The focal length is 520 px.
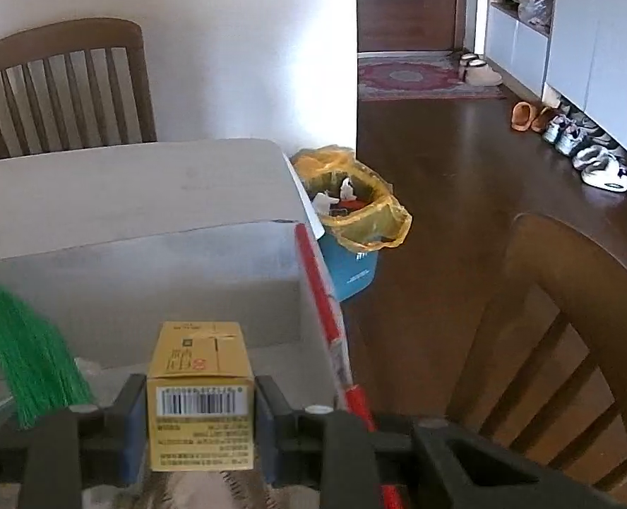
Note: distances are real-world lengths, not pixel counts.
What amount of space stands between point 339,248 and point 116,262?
98.5 centimetres

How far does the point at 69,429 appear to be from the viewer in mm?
82

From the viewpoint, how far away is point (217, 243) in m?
0.314

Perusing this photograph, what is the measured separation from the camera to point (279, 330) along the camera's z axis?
0.369m

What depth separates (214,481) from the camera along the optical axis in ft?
0.845

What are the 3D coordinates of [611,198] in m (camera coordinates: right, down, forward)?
(1.229, -0.227, 1.899)

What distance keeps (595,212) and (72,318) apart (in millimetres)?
1973

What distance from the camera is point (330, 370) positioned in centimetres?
26.2

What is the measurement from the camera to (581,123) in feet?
6.894

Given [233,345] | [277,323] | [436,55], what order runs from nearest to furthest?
[233,345] < [277,323] < [436,55]

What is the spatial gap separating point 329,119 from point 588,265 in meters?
1.059

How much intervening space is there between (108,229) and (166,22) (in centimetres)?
86.1

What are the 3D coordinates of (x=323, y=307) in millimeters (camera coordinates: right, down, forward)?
(5, 27, 270)

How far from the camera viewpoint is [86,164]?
1.911 feet

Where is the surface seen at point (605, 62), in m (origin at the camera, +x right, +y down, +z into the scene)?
(1.232, -0.763, 1.820)

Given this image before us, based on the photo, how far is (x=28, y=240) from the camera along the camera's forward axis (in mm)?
475

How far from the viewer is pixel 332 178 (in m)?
1.394

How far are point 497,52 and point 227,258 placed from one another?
9.213 ft

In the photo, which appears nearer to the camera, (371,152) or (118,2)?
(118,2)

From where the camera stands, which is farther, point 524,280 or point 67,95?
point 67,95

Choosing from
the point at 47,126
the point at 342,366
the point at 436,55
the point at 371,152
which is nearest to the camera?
the point at 342,366

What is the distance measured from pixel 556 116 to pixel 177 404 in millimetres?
2494

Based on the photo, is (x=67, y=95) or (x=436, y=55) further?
(x=436, y=55)
